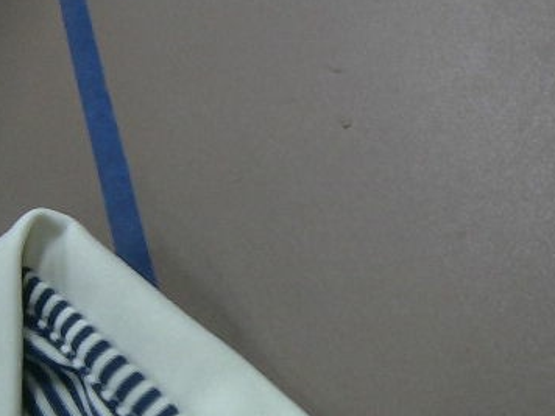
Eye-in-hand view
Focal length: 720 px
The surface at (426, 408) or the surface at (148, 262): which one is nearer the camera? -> The surface at (426, 408)
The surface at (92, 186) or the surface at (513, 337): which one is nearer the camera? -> The surface at (513, 337)
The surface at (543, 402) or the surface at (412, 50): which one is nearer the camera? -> The surface at (543, 402)
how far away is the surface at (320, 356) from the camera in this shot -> 192 mm
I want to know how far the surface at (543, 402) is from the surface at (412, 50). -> 115 mm
